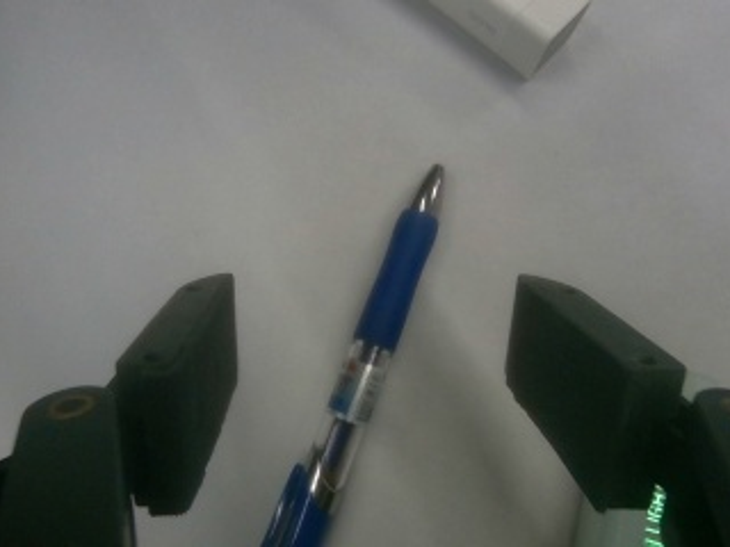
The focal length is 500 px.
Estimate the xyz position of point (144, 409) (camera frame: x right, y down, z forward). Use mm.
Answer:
(-29, 18, 63)

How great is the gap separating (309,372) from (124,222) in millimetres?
74

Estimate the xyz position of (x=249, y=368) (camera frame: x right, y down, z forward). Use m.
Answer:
(-0.033, 0.027, 0.138)

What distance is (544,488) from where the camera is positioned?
130 mm

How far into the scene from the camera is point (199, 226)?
14.8 cm

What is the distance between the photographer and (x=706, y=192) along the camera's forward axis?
0.145 meters

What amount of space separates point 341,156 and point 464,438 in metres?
0.088

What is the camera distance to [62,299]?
0.472 feet

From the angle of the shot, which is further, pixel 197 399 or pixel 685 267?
pixel 685 267

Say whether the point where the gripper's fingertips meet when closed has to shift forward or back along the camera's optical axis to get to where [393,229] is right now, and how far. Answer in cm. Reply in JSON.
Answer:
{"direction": "forward", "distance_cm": 3.3}

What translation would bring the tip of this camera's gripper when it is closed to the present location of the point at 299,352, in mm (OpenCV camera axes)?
(-19, 16, 26)

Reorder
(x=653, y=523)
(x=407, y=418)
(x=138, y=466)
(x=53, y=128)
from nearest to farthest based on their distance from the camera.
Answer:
(x=138, y=466), (x=653, y=523), (x=407, y=418), (x=53, y=128)

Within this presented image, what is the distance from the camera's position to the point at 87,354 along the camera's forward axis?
5.53 inches

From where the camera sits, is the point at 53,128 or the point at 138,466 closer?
the point at 138,466

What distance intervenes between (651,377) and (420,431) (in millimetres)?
75

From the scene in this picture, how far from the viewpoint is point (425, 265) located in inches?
5.63

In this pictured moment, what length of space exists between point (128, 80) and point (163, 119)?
20 millimetres

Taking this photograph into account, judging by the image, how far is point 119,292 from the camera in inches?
5.66

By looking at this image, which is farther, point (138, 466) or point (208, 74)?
point (208, 74)

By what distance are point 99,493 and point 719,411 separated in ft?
0.240

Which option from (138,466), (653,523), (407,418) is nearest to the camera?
(138,466)

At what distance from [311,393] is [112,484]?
3.48 inches

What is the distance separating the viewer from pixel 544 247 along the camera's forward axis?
14.3cm

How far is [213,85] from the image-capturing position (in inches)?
6.19

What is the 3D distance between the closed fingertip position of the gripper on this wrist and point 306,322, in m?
0.033

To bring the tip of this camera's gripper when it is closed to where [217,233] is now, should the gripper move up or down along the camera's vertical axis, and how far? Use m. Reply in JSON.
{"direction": "up", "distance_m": 0.019}

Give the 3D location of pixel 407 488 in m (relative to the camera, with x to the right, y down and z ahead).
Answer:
(0.011, 0.056, 0.131)
